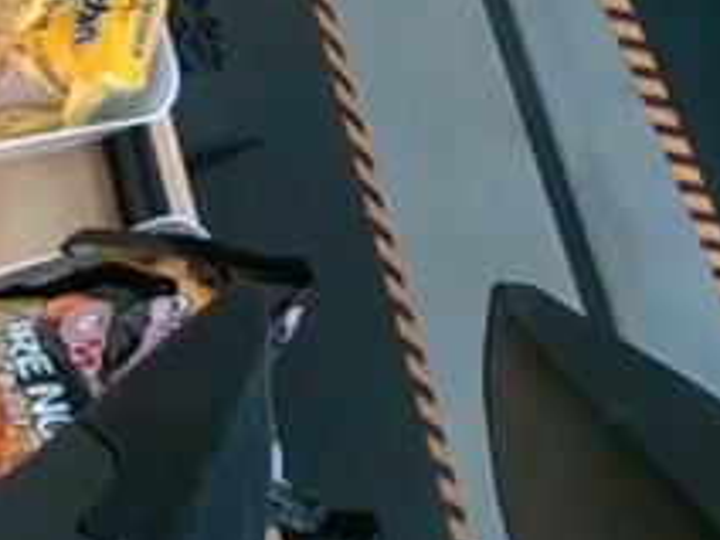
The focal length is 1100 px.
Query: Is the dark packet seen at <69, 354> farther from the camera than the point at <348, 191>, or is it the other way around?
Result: the point at <348, 191>
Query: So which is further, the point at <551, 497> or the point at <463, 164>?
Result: the point at <463, 164>
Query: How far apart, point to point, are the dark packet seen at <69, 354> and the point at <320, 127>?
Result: roughly 1.28 m
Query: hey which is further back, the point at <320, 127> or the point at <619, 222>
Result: the point at <619, 222>
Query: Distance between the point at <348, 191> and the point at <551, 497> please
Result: roughly 1.62 m
